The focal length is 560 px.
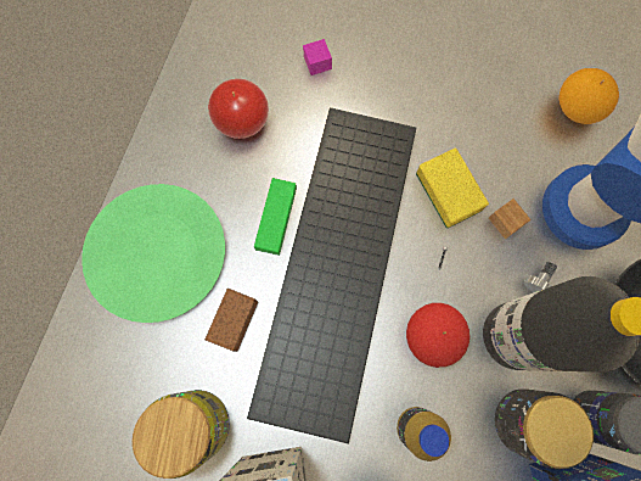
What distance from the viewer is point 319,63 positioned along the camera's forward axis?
0.808m

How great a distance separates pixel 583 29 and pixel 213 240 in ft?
2.137

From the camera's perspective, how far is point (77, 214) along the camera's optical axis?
68.32 inches

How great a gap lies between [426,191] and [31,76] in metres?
1.571

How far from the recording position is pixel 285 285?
754 millimetres

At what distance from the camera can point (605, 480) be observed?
1.884 feet

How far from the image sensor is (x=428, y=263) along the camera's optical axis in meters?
0.771

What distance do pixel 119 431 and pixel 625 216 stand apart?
65.9 centimetres

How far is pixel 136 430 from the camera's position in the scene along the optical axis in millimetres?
617

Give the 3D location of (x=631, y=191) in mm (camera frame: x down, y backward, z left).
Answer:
(-52, -586, -334)

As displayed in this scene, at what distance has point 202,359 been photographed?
0.750m

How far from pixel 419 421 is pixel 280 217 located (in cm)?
30.9

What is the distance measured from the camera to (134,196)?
0.782m

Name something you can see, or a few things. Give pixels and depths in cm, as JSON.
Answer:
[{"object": "jar", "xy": [180, 432], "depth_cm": 61.5}, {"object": "block", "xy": [509, 218], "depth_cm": 74.9}, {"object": "sponge", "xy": [451, 188], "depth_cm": 75.5}]

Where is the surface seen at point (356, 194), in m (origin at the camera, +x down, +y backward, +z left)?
(-0.064, -0.777, -0.051)
